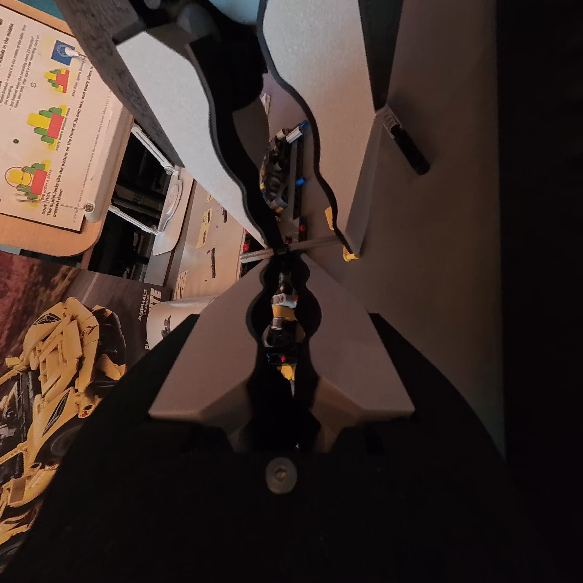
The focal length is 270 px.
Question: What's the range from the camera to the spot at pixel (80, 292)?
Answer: 35.3 centimeters.

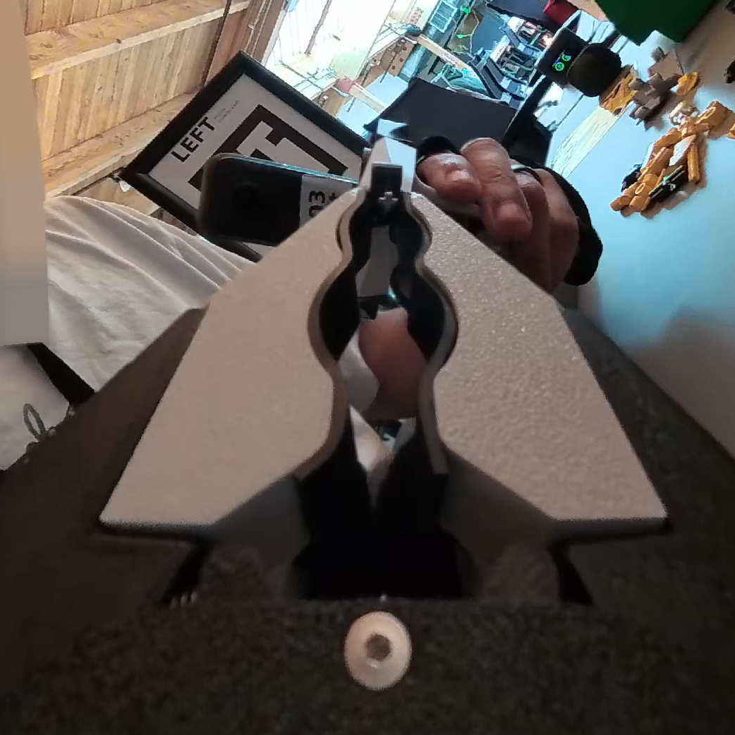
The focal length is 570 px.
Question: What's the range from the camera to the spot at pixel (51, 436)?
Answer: 7.9 centimeters.

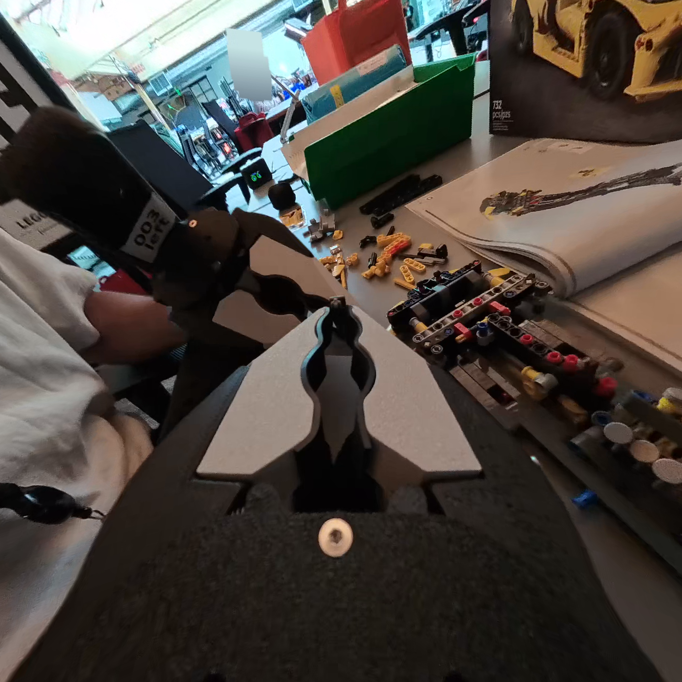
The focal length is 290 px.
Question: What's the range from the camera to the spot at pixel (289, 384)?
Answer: 8.7 centimeters.

